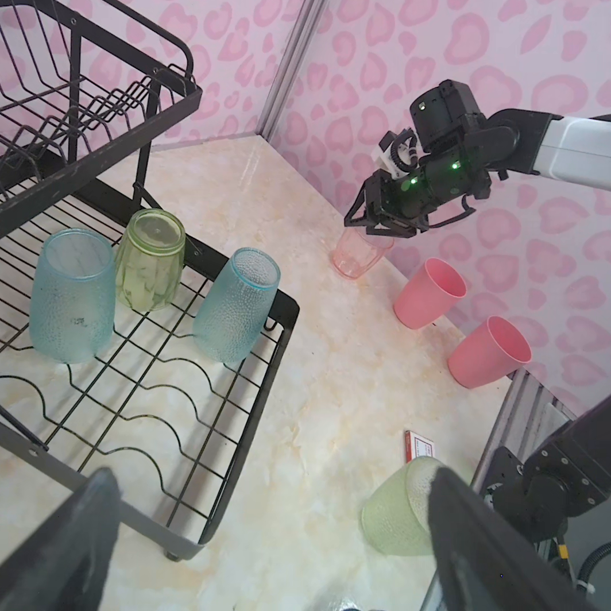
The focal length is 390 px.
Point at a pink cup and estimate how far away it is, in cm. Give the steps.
Location: (493, 350)
Endpoints: (452, 374), (520, 332)
Size in pixels = sqrt((520 - 452)**2 + (374 - 332)**2) = 80 px
Real size ~ 12.1 cm
Depth = focal length * real size / size in pixels = 390 * 12.1 / 80 = 59.0 cm
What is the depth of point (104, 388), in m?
0.401
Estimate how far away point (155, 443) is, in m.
0.392
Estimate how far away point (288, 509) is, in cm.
40.9
